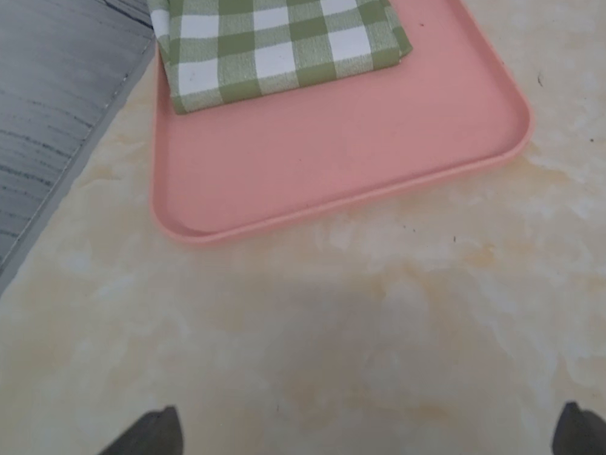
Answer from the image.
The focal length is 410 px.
sideways offset of the pink tray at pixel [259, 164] from fingertips (millimetres) ... left by 54
forward end effector travel left to the pink tray (millimetres) ... 155
